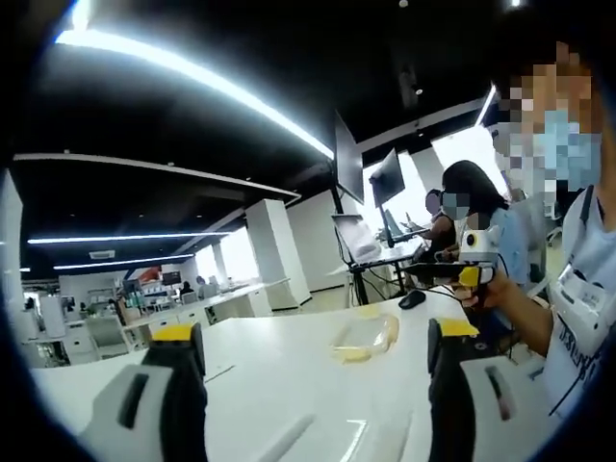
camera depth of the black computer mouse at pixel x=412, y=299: 0.54 metres
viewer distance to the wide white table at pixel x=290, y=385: 0.32 metres
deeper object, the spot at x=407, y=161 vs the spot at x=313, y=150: the spot at x=407, y=161
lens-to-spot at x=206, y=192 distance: 3.62 metres
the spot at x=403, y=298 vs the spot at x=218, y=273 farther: the spot at x=218, y=273
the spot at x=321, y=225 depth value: 5.12 metres
